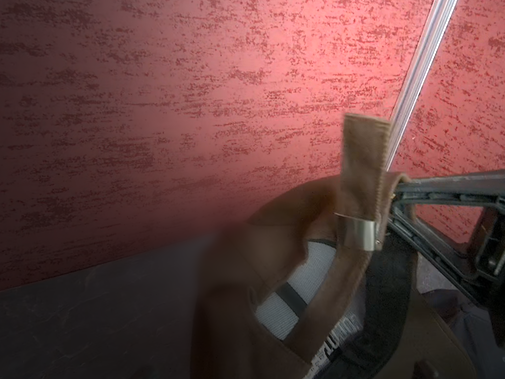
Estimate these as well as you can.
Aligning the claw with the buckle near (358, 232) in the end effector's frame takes 1.4 inches to the right and 0.1 inches up.
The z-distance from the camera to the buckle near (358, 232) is 6.1 inches.
